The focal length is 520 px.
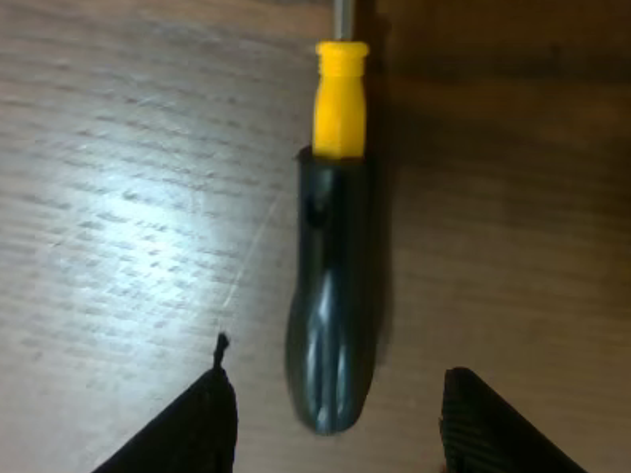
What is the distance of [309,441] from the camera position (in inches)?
6.48

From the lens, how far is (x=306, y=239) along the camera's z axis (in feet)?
0.382

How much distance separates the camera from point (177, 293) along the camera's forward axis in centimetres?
14.3

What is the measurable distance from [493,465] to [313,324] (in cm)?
6.1

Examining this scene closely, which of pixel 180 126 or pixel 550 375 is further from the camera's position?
pixel 550 375

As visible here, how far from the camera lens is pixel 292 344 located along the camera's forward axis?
0.129 m

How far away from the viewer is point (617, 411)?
15.5 cm

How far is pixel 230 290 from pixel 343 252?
0.041m

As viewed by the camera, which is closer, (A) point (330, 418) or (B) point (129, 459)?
(B) point (129, 459)

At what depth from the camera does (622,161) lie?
12.1 cm

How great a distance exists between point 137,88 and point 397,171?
0.063 metres

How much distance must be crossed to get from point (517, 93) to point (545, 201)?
2.9 cm

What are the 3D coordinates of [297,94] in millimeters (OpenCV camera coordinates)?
(-4, -32, 118)

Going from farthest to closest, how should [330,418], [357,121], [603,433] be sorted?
[603,433] > [330,418] > [357,121]

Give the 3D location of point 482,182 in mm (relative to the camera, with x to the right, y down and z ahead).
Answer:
(41, -13, 125)

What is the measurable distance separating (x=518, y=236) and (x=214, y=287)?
0.266 ft

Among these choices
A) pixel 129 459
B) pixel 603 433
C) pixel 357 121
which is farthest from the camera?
pixel 603 433

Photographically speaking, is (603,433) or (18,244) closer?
(18,244)

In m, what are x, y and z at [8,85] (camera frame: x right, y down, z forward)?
(-0.070, -0.035, 0.120)

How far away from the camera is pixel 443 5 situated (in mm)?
108

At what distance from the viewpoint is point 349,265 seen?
11.6 centimetres

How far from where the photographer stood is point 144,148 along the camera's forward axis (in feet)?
0.410

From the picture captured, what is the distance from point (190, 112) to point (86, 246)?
47mm
